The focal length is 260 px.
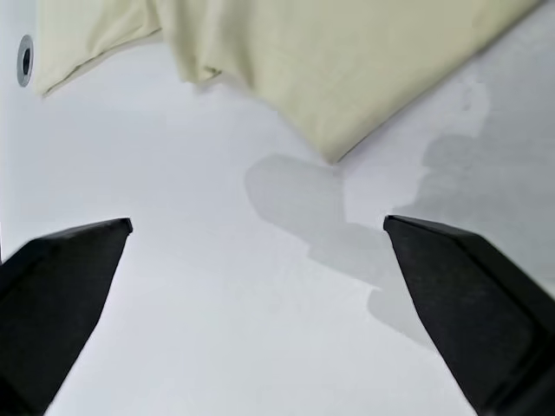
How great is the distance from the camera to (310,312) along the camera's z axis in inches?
5.73

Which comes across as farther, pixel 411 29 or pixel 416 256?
pixel 411 29

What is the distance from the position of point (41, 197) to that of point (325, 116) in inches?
14.41

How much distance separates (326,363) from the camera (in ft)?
0.460

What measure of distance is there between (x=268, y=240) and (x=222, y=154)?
65 millimetres

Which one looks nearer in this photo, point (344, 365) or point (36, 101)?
point (344, 365)

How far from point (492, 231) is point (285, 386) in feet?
0.440

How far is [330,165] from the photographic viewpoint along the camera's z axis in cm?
13.9

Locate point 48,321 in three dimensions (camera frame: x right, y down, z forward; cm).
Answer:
(-5.5, 2.5, 6.3)

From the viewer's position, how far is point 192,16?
16.8 centimetres

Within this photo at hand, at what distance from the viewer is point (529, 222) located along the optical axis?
10.1cm

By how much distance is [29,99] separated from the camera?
0.330 m

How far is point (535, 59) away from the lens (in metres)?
0.097

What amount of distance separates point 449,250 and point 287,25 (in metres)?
0.136

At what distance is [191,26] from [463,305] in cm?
20.6

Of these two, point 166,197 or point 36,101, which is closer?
point 166,197

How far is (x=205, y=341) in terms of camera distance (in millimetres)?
190

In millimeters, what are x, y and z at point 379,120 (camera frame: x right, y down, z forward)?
(48, -46, 123)

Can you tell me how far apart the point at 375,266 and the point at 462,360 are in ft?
0.218

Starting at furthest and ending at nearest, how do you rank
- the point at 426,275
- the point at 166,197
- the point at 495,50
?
the point at 166,197
the point at 495,50
the point at 426,275

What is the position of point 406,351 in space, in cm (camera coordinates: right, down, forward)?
(6.1, 6.2, 12.3)

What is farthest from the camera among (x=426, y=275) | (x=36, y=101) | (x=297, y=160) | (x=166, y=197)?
(x=36, y=101)

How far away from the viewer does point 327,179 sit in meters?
0.141
